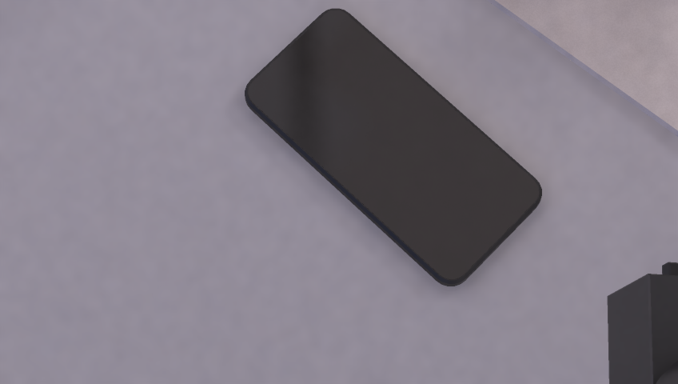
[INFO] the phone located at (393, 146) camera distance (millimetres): 804
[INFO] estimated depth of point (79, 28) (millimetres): 832
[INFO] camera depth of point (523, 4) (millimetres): 832
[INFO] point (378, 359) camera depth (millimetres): 776
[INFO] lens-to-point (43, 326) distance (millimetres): 780
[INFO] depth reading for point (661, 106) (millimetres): 814
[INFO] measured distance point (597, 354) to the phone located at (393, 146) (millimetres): 149
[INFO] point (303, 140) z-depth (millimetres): 804
